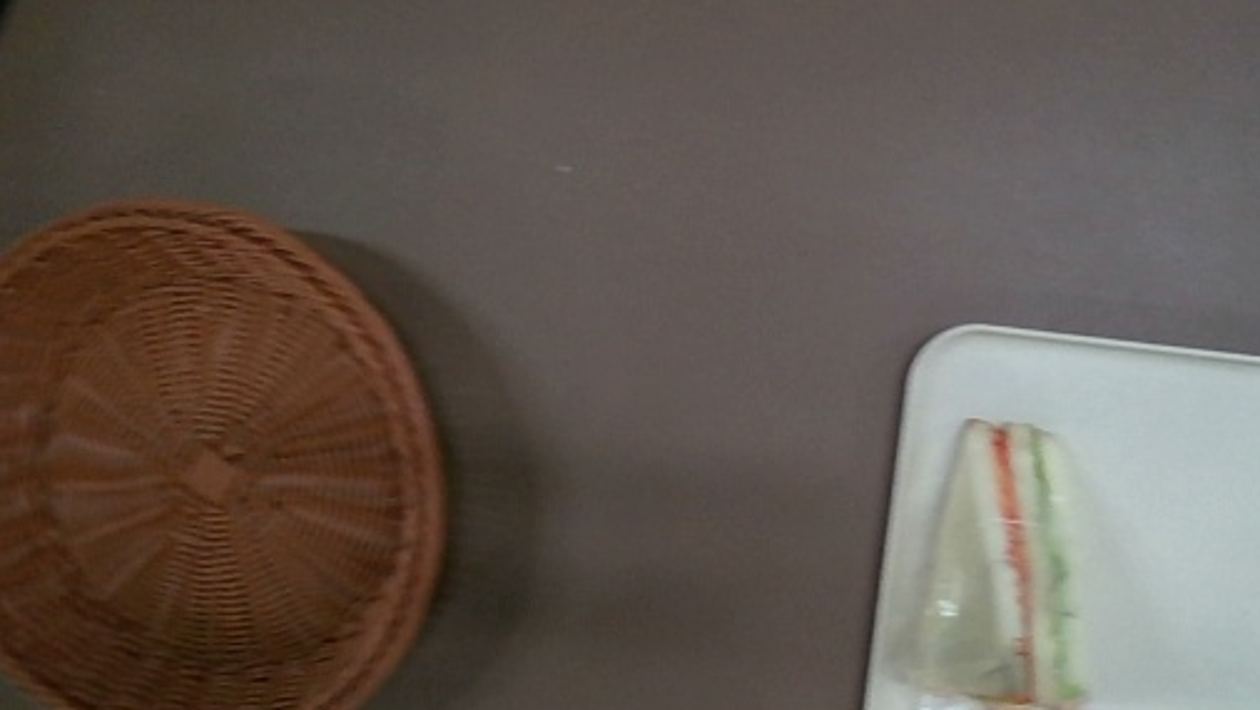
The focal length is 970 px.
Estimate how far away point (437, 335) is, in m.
0.521
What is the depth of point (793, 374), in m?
0.505
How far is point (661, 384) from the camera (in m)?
0.513
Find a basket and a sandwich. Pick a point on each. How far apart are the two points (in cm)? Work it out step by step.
Basket: at (185, 477), depth ~ 53.0 cm
Sandwich: at (1009, 599), depth ~ 49.8 cm
Gap across the image ~ 45.0 cm
Depth gap = 53.0 - 49.8 = 3.2 cm
Straight-line distance = sqrt(gap across the image**2 + depth gap**2) = sqrt(45.0**2 + 3.2**2) = 45.1 cm
